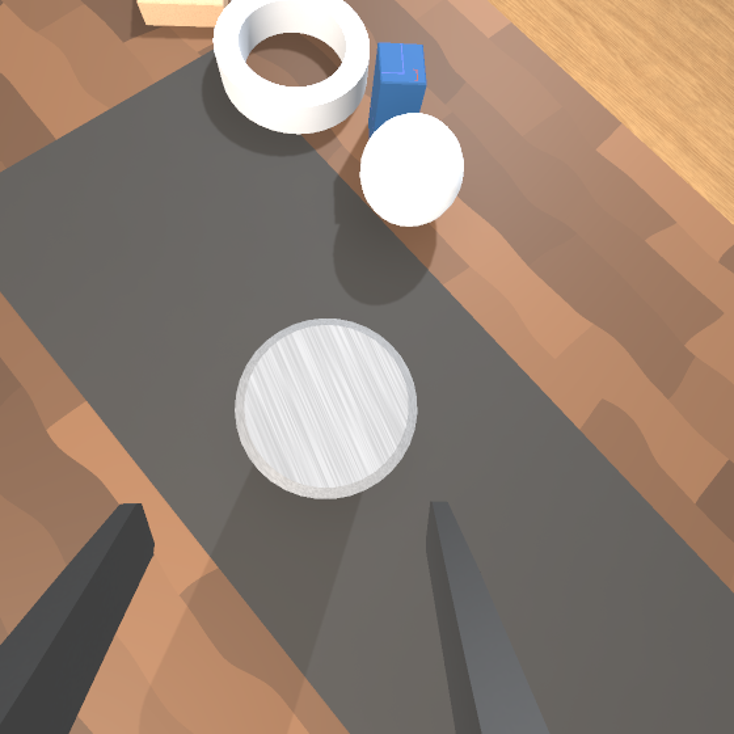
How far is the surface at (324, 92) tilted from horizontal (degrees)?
0 deg.
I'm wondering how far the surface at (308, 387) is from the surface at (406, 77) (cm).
21cm.
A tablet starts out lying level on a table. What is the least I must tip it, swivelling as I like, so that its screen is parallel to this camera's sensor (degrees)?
14 deg.
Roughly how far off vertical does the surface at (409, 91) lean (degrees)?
1 deg.
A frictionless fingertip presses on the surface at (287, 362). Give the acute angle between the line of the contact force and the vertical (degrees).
0 deg.
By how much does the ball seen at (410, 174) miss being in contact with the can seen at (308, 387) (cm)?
11cm.
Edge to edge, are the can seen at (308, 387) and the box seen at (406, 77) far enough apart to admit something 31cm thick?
No.
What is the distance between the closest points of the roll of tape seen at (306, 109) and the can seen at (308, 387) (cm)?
18cm.
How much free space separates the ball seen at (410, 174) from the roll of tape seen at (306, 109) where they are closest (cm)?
5cm.
